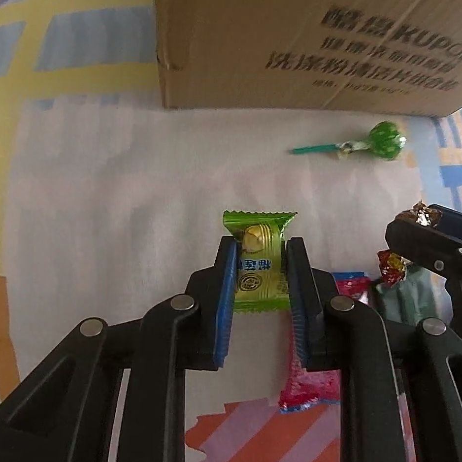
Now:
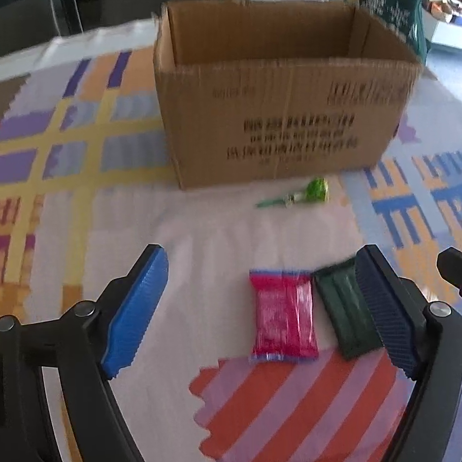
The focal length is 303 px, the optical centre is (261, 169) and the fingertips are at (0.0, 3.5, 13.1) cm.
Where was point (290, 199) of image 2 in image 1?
[346, 148]
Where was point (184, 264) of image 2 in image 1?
[168, 244]
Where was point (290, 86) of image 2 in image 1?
out of view
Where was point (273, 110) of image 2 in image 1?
[391, 3]
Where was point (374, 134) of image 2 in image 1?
out of view
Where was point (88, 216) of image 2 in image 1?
[9, 150]
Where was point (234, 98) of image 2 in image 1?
out of view
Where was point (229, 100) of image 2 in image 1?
out of view
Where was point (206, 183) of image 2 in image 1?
[212, 101]
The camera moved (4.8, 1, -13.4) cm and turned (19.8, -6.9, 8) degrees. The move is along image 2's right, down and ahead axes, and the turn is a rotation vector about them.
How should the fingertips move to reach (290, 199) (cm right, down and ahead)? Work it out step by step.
Match in image 1: (346, 148)
Lens distortion: small
Without the rotation = (346, 148) rotated by (-19.8, 6.9, -8) degrees = (394, 241)
Disparity in x = 394 - 290 = 104 px
Pixels from centre = 394 - 261 = 133 px
Depth = (focal length × move right - pixels from centre × move ahead) / disparity = (303 × 4.8 - 133 × (-13.4)) / 104 = (1454.4 - (-1782.2)) / 104 = 3236.6 / 104 = 31.1 cm
Right of the camera = (x - centre x) × depth / focal length = (290 - 261) × 31.1 / 303 = 3.0 cm
Down from the camera = (y - centre y) × depth / focal length = (199 - 169) × 31.1 / 303 = 3.1 cm
Offset = (right, down, depth) - fingertips = (3.0, 3.1, 31.1) - (0.0, 3.5, 13.1) = (3.0, -0.4, 18.0) cm
Is that point where the fingertips would close? no
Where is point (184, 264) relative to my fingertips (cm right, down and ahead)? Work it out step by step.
Match in image 1: (168, 244)
Lens distortion: small
Without the rotation = (168, 244) rotated by (-19.8, 6.9, -8) degrees = (215, 379)
Disparity in y = 379 - 264 = 115 px
Pixels from centre = 379 - 169 = 210 px
Depth = (focal length × move down - pixels from centre × move ahead) / disparity = (303 × 1 - 210 × (-13.4)) / 115 = (303 - (-2814)) / 115 = 3117 / 115 = 27.1 cm
Right of the camera ≈ -7.3 cm
Down from the camera ≈ 8.9 cm
Offset = (right, down, depth) - fingertips = (-7.3, 8.9, 27.1) - (0.0, 3.5, 13.1) = (-7.3, 5.4, 14.0) cm
Is that point where the fingertips would close? no
